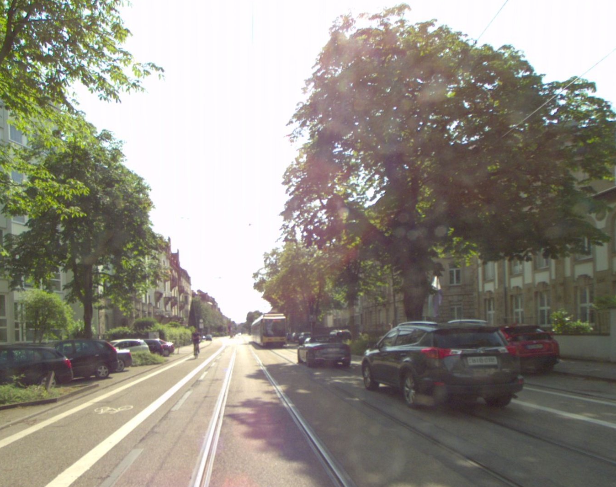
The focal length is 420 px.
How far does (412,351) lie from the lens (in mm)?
8478

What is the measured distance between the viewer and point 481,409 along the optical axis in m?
8.51

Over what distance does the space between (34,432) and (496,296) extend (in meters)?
32.8

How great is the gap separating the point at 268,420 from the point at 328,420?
3.66 ft

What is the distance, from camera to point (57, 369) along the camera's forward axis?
11.1 m

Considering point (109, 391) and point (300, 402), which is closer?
point (300, 402)

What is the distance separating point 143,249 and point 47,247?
5.09m

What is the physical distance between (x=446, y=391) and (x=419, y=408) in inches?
30.8

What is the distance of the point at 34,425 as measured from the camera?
7083 mm

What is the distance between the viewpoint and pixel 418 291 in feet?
71.7

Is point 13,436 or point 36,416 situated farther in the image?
point 36,416

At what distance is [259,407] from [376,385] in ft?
9.50

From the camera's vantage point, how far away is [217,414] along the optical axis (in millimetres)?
7978

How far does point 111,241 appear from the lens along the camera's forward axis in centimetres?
1929

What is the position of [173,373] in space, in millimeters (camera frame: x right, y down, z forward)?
(-5995, 5620, 17070)

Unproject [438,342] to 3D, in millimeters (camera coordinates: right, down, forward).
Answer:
(2201, 1754, 7577)

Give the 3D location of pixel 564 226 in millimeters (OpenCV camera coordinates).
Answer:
(8240, -328, 16047)

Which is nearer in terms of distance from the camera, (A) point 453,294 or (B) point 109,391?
(B) point 109,391

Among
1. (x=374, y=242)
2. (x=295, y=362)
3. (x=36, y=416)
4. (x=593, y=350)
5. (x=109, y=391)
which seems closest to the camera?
(x=36, y=416)

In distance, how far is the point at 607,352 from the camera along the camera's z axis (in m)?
16.3

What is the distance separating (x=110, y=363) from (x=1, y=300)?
12.0 metres

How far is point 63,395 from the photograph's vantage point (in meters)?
9.97

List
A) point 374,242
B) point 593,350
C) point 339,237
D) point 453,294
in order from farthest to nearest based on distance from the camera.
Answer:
point 453,294
point 339,237
point 374,242
point 593,350
